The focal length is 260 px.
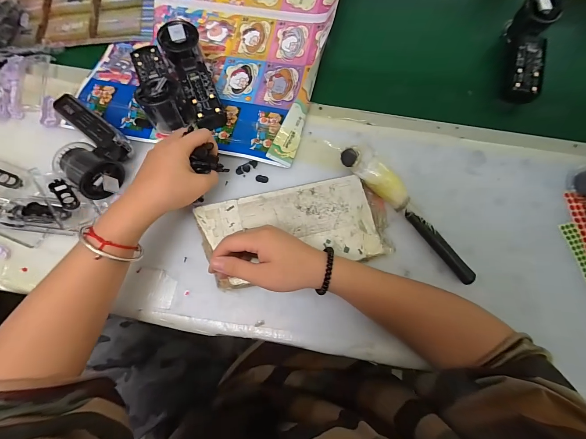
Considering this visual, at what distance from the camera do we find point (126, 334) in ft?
1.378

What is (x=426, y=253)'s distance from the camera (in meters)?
0.339

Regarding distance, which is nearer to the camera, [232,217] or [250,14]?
[232,217]

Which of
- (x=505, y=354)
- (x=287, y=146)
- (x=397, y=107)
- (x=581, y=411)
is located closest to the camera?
(x=581, y=411)

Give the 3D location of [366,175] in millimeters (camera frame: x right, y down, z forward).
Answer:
(94, -56, 336)

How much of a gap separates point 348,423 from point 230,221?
0.814 ft

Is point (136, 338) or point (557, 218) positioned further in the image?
point (136, 338)

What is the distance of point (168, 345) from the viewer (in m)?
0.444

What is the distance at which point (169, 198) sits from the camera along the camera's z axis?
279 millimetres

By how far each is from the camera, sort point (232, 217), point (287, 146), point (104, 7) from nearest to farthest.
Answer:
1. point (232, 217)
2. point (287, 146)
3. point (104, 7)

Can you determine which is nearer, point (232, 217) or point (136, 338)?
point (232, 217)

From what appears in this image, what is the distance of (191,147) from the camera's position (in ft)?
1.002

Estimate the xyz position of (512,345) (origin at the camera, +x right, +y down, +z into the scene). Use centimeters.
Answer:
(19.9, 11.5, 23.9)

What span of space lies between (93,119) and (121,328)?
0.314m

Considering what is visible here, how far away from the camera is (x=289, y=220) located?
1.092 feet

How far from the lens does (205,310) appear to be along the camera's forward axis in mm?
326

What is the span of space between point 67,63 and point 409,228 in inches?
23.88

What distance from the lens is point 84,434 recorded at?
0.727ft

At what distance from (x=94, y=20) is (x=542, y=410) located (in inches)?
30.52

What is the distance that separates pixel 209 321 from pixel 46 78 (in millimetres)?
449

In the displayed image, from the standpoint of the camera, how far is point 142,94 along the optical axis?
1.105 ft

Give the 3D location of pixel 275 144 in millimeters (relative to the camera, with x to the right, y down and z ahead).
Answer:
(-25, -106, 375)

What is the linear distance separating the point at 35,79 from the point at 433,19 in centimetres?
61.9
